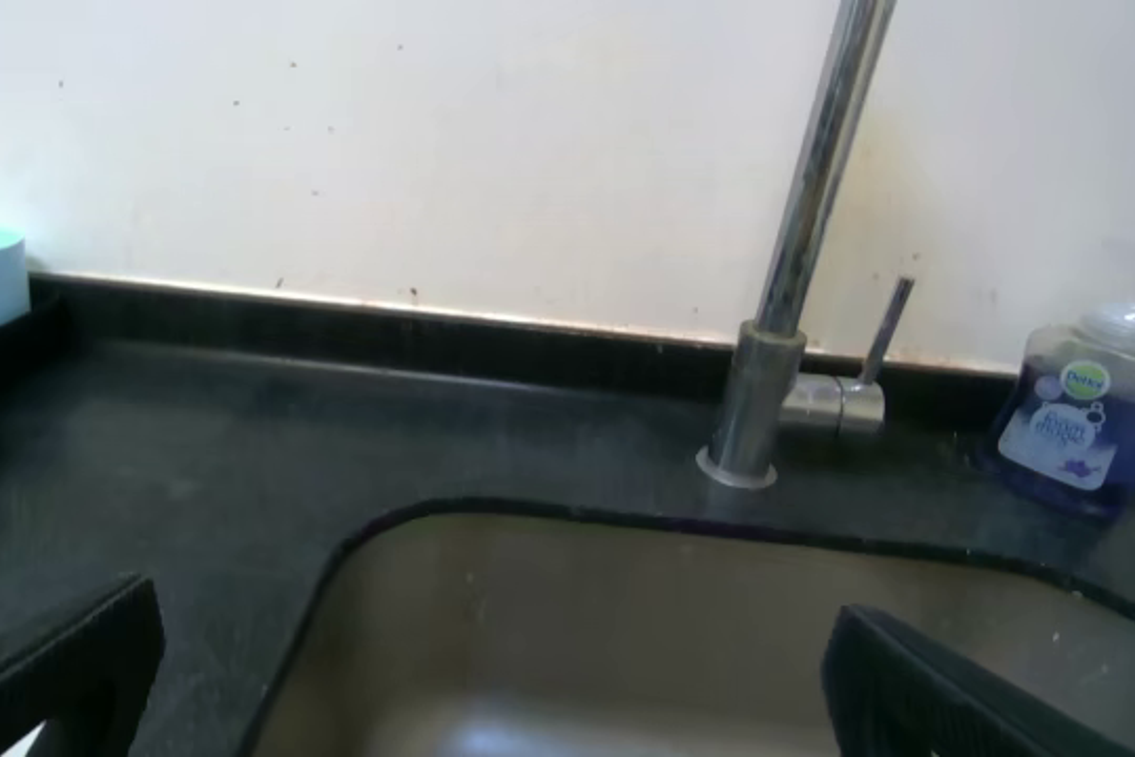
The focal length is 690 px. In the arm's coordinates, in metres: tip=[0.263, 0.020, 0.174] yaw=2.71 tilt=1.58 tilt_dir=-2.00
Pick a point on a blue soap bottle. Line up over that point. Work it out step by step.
Blue soap bottle: pixel (1079, 411)
Spot straight below the gripper: below the picture
Gap right in the picture ≈ 0.326 m
Gap up in the picture ≈ 0.265 m
Picture right, in the arm's axes = (cos(yaw), sin(yaw)) = (cos(2.71), sin(2.71)) = (-0.908, 0.418)
Picture up, in the arm's axes = (-sin(yaw), cos(yaw)) = (-0.418, -0.908)
Move = gap right × picture right + gap up × picture up = 0.326 × (-0.908, 0.418) + 0.265 × (-0.418, -0.908) = (-0.407, -0.104) m
New position = tip + move = (0.263, 0.020) + (-0.407, -0.104) = (-0.144, -0.084) m
Distance to move = √((-0.407)² + (-0.104)²) = 0.420 m
Lined up already (within 0.02 m)? 0.420 ≥ 0.02, so no
